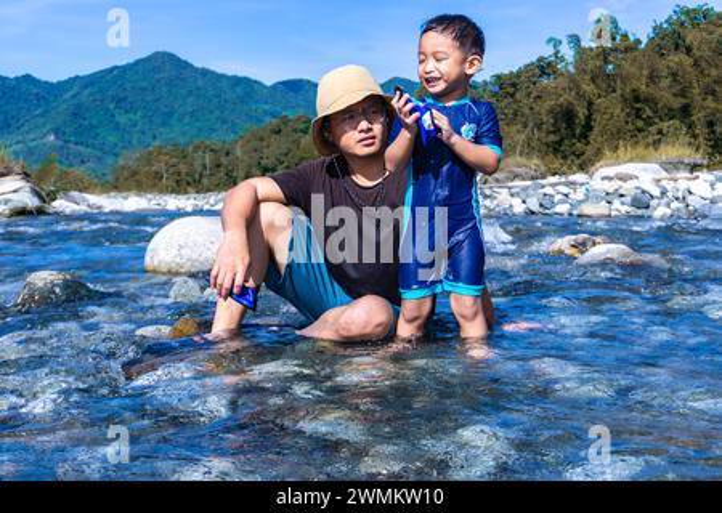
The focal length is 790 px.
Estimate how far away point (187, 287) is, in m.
4.957
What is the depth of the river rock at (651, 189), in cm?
1145.7
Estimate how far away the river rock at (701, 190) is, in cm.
1114.1
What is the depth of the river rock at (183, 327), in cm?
368.5
